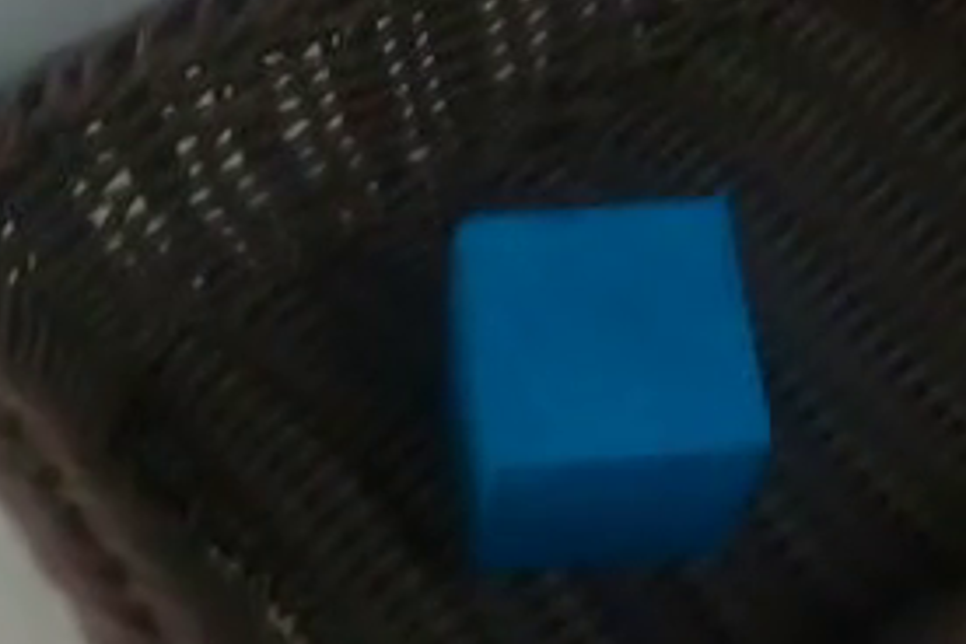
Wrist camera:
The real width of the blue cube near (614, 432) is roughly 2.0 inches.
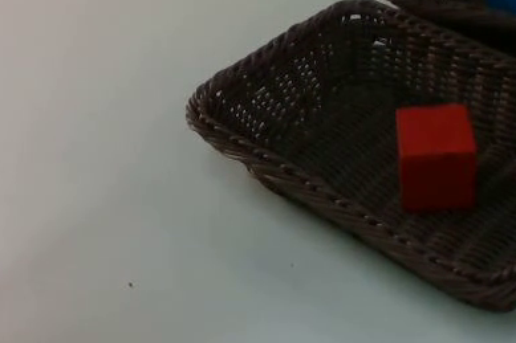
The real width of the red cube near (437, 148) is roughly 1.9 inches.
